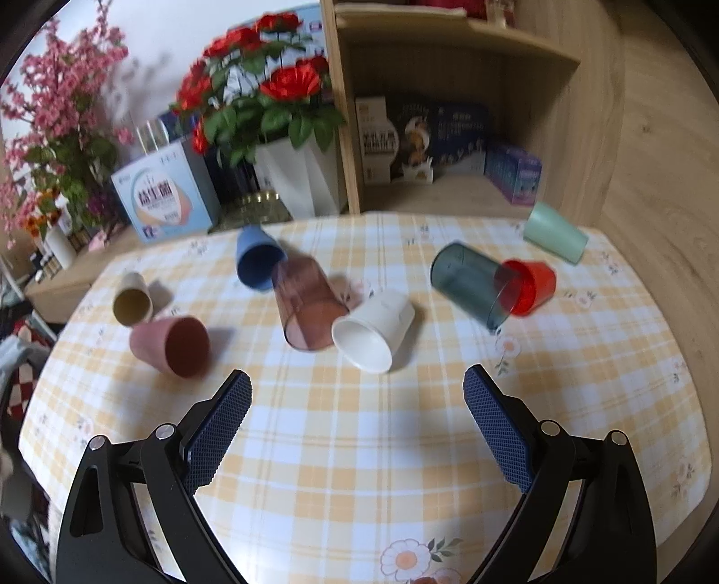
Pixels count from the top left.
Does moving the white cup near [388, 317] to where the white vase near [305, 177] is mean moving it farther from the camera or closer to the camera? Format: JSON
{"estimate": "farther"}
With the white vase as the destination, does the red cup near [538, 276] travel closer to the camera or farther from the camera? Format: JSON
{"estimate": "farther"}
The white vase remains still. In the picture, must the red cup near [538, 276] travel down or up to get to it? Format: JSON
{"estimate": "up"}
The white cup near [388, 317] won't move. To reach it, does the white vase go up or down in the image? Format: JSON
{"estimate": "down"}
From the viewpoint of the camera, is the red cup near [538, 276] to the right or left of the white vase? Format: JSON
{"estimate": "right"}
Hey, quick question: would the white cup near [388, 317] be too wide for the gripper if the fingers open to 20 mm? Format: JSON
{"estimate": true}
